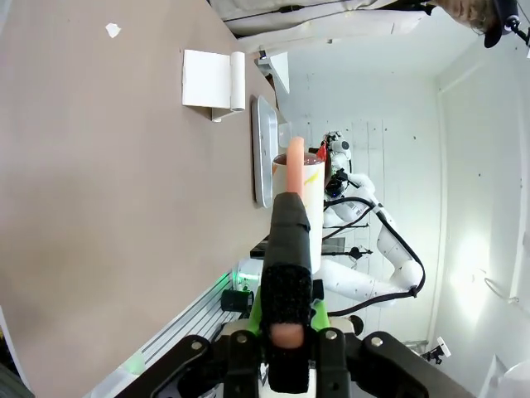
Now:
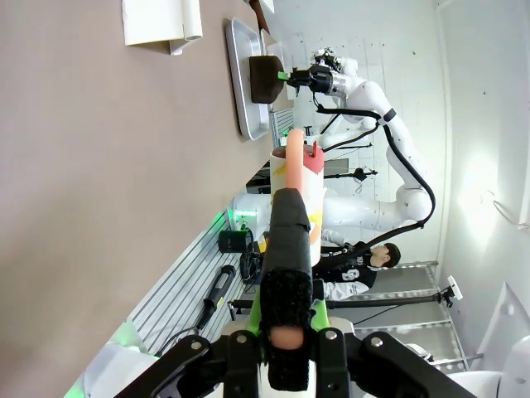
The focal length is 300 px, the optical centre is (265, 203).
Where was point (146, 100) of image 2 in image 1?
[191, 155]
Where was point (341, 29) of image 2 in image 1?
[347, 112]
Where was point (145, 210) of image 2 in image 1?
[181, 247]
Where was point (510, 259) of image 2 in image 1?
[500, 333]
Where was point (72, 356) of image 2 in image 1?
[107, 355]
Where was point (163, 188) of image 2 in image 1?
[195, 233]
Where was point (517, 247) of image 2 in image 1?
[508, 321]
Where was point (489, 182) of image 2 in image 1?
[481, 261]
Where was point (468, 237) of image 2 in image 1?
[459, 316]
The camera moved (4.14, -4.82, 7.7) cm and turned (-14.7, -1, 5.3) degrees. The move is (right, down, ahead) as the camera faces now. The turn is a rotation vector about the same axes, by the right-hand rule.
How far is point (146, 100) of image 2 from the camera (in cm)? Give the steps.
Match in image 1: (191, 155)
Lens distortion: too large to triangulate
Depth ≈ 39.8 cm
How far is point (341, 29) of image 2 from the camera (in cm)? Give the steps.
Match in image 1: (347, 112)
Lens distortion: too large to triangulate
Depth ≈ 335.6 cm
